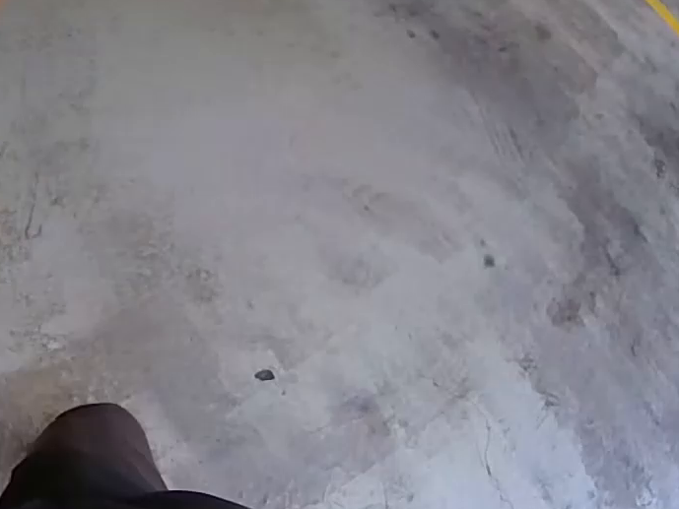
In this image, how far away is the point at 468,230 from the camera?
71.86 inches

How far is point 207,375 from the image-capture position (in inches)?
58.82

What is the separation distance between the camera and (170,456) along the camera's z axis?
56.15 inches

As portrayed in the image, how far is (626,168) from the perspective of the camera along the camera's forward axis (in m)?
2.067

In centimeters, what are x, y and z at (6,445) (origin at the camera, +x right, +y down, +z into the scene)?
(-75.8, 50.4, 127.1)

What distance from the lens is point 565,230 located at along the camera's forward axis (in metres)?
1.921

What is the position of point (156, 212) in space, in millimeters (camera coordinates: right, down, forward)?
(-505, -114, 1619)

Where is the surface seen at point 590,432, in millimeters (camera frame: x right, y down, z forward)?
(806, 558, 1697)

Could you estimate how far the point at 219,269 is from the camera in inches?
63.56

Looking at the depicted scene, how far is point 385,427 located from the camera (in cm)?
159.1

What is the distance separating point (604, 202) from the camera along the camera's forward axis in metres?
1.992

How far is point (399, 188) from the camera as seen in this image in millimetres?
1842
